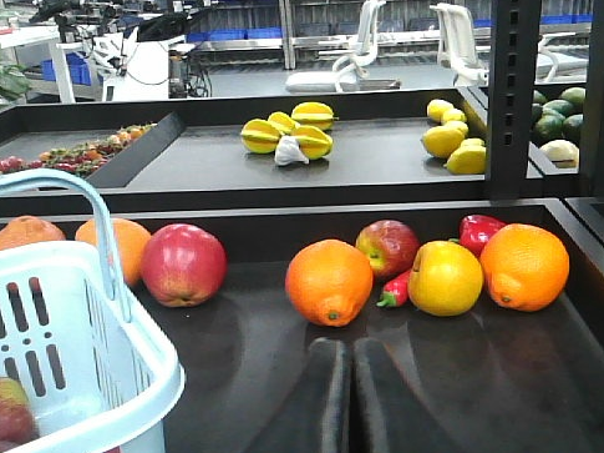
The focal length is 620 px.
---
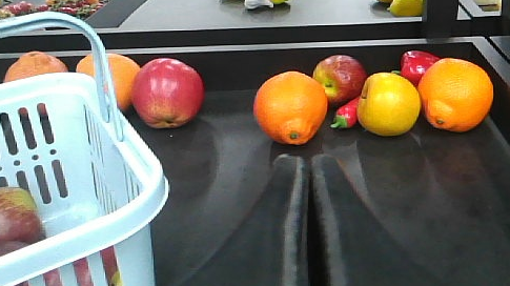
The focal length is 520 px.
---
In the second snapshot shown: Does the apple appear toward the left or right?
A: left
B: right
A
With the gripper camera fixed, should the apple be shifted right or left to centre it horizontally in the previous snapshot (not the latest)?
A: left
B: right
B
